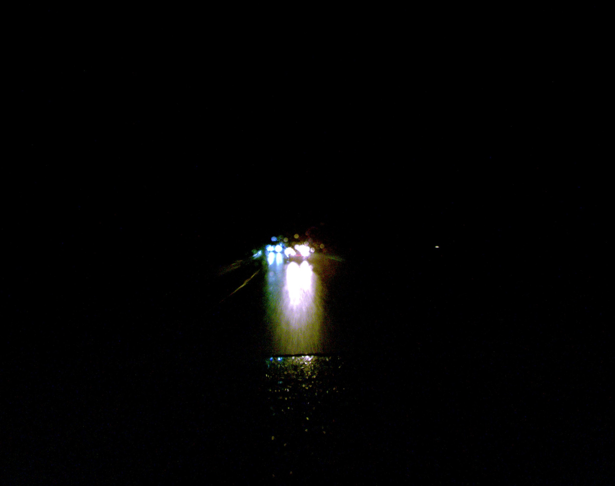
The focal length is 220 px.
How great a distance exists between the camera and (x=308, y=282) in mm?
9170

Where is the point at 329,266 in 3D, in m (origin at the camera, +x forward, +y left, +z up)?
(14.19, -1.35, -1.40)

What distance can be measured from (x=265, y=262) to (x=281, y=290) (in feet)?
38.4

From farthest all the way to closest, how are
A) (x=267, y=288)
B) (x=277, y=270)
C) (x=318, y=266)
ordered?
(x=318, y=266)
(x=277, y=270)
(x=267, y=288)

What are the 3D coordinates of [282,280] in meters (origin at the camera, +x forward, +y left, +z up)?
(10.03, 1.22, -1.61)

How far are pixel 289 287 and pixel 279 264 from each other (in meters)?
9.20

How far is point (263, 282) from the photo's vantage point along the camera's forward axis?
970cm

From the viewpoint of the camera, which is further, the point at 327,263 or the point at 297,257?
the point at 297,257

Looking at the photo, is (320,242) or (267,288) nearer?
(267,288)

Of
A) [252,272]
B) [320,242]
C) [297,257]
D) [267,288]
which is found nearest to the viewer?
[267,288]

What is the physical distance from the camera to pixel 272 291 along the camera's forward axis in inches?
308

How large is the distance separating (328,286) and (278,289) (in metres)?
1.94

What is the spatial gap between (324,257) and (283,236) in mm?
41021

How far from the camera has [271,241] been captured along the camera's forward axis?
68.0 m

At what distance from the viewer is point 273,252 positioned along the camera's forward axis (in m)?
39.4

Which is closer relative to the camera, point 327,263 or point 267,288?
point 267,288

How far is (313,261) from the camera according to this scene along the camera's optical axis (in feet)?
58.8

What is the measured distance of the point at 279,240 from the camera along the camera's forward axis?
6358cm

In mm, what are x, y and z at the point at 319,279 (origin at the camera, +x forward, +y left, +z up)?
(9920, -481, -1568)

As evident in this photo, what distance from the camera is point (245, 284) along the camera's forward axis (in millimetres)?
9028

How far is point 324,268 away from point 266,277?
413cm

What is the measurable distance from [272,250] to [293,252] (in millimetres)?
19536

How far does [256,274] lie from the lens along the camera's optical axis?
39.2 feet
